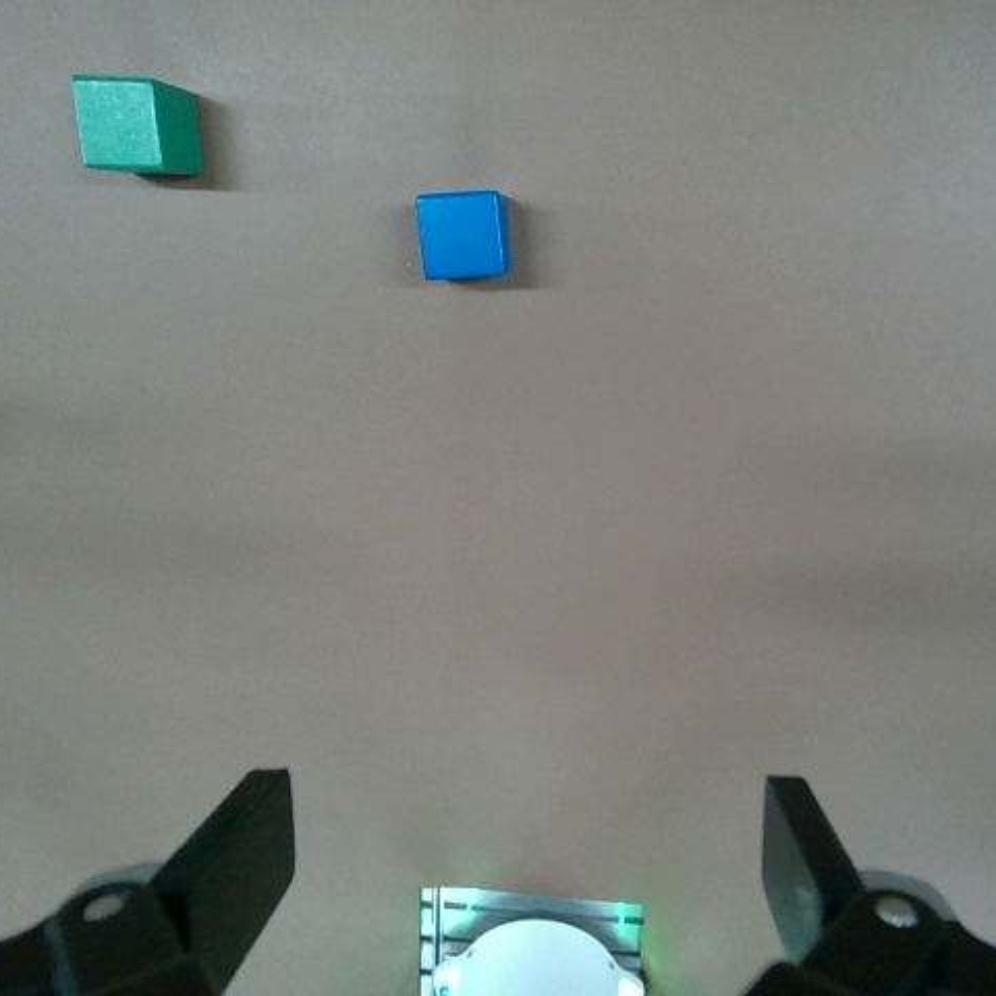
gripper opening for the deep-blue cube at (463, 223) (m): 0.053
